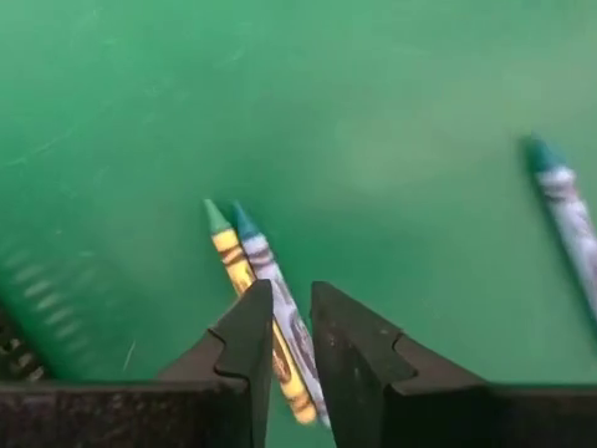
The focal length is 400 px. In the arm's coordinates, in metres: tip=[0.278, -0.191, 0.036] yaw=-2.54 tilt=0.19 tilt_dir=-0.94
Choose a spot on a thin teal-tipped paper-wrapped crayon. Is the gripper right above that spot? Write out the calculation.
Thin teal-tipped paper-wrapped crayon: at (555, 176)
Where the gripper would land: (284, 261)
Error right in the image ≈ 0.091 m
Error up in the image ≈ 0.032 m
Image right, in the arm's axes = (cos(yaw), sin(yaw)) = (cos(-2.54), sin(-2.54)) = (-0.824, -0.566)
Image up, in the arm's axes = (-sin(yaw), cos(yaw)) = (0.566, -0.824)
Move = error right × image right + error up × image up = 0.091 × (-0.824, -0.566) + 0.032 × (0.566, -0.824) = (-0.057, -0.078) m
New position = tip + move = (0.278, -0.191) + (-0.057, -0.078) = (0.221, -0.269) m
Distance to move = √((-0.057)² + (-0.078)²) = 0.097 m
Lined up (within 0.02 m)? 0.097 ≥ 0.02, so no
